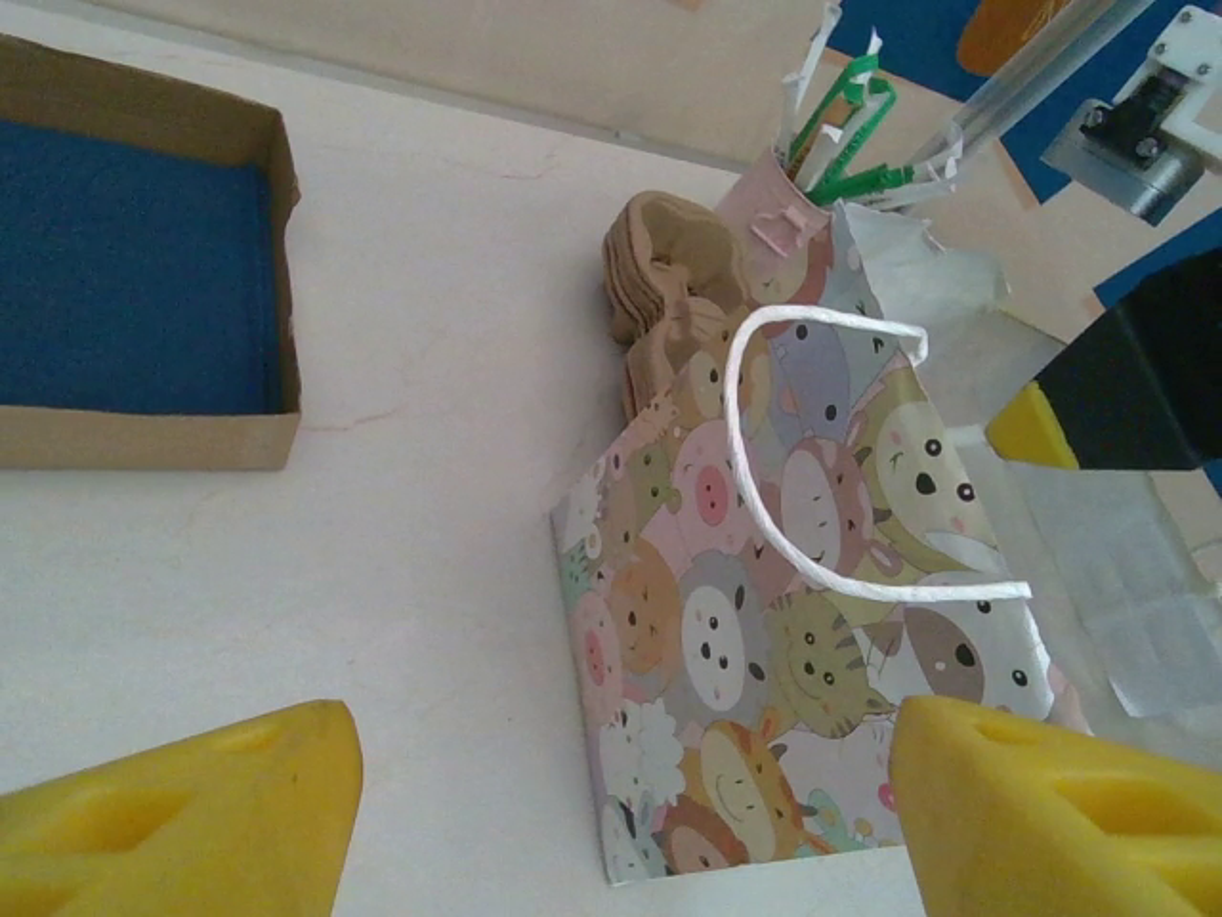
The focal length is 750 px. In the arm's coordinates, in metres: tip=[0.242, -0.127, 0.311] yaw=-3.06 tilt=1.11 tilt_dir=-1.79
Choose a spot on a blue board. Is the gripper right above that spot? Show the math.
Blue board: at (138, 277)
Spot straight below the gripper: (271, 884)
Error right in the image ≈ -0.133 m
Error up in the image ≈ 0.279 m
Image right, in the arm's axes = (cos(yaw), sin(yaw)) = (cos(-3.06), sin(-3.06)) = (-0.997, -0.082)
Image up, in the arm's axes = (-sin(yaw), cos(yaw)) = (0.082, -0.997)
Move = error right * image right + error up * image up = -0.133 * (-0.997, -0.082) + 0.279 * (0.082, -0.997) = (0.155, -0.267) m
Goal = tip + move = (0.242, -0.127) + (0.155, -0.267) = (0.397, -0.394) m
Length of the move = sqrt(0.155^2 + (-0.267)^2) = 0.309 m
Lined up (within 0.02 m)? 0.309 >= 0.02, so no
